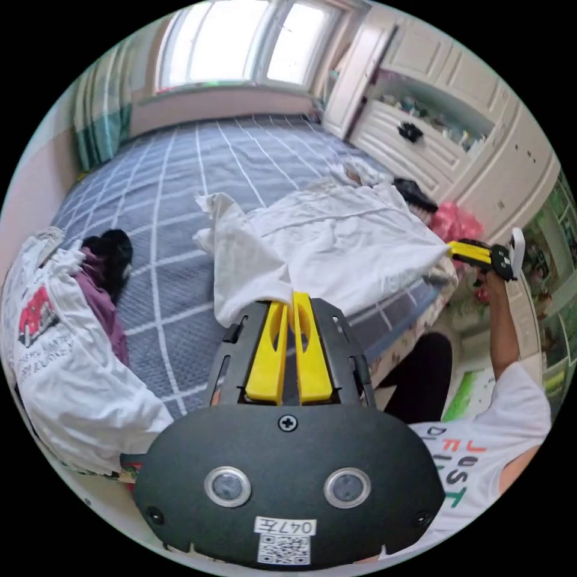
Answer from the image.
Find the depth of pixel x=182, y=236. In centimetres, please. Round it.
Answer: About 44 cm
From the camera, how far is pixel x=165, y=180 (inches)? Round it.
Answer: About 21 in
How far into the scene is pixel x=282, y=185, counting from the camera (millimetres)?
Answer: About 687 mm
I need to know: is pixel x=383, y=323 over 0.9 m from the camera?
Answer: No
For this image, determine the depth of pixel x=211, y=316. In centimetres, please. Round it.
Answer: About 37 cm
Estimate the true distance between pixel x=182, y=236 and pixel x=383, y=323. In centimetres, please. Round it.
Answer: About 68 cm
